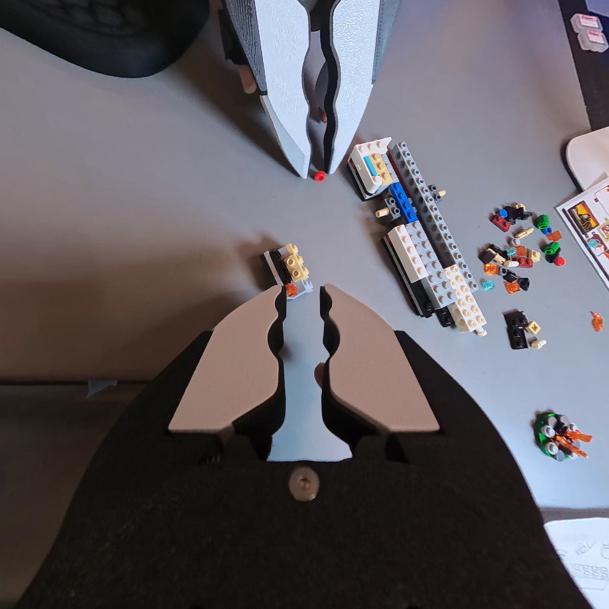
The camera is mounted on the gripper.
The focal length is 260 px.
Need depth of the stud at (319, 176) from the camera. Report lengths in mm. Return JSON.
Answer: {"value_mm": 191}
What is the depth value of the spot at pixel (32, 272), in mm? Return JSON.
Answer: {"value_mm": 145}
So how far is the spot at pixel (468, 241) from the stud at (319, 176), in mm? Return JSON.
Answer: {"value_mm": 134}
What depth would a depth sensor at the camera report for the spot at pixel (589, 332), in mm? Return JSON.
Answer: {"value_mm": 220}
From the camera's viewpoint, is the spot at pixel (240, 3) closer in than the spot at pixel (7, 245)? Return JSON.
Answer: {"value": true}
